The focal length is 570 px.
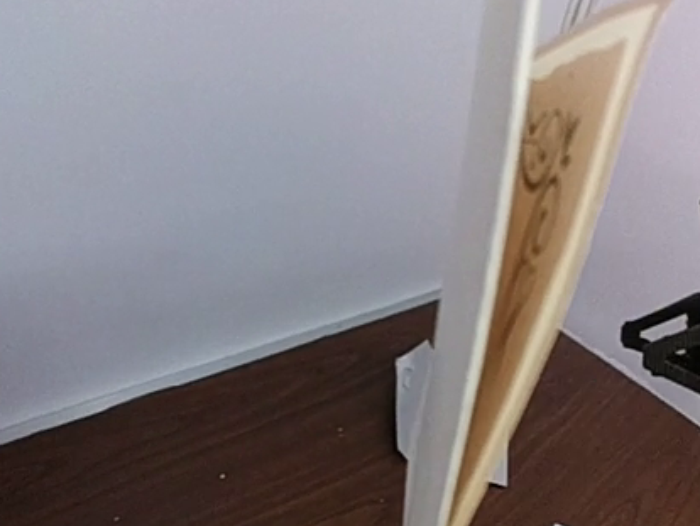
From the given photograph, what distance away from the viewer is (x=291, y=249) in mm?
679

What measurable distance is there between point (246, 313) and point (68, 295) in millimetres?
227

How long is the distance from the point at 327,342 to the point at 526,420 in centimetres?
27.2

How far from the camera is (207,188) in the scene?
562mm

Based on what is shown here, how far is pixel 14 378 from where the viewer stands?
0.490 metres

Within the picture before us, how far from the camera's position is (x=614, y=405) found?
721 mm

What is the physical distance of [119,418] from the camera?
1.769 feet

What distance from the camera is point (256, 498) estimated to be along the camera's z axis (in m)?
0.489

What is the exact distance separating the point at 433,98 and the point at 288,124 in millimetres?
226

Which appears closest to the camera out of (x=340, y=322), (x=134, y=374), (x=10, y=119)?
(x=10, y=119)

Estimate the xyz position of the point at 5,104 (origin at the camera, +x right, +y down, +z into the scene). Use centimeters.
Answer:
(-27.5, -13.1, 39.0)

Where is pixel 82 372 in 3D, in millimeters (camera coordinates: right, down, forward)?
(-282, 109, 545)

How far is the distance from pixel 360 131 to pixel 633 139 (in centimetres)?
44.4

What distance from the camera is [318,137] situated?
24.81 inches

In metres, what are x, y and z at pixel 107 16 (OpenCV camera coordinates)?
(-0.201, -0.205, 0.414)

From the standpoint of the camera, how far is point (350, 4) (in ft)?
1.863

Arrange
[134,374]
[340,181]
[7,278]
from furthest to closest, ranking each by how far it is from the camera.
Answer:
1. [340,181]
2. [134,374]
3. [7,278]

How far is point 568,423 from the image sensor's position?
66.9cm

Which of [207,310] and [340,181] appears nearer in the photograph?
[207,310]

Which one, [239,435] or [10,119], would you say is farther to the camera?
[239,435]

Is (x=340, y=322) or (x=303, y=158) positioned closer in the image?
(x=303, y=158)

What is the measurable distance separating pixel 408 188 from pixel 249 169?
26.0cm

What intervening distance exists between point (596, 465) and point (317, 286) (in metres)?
0.417
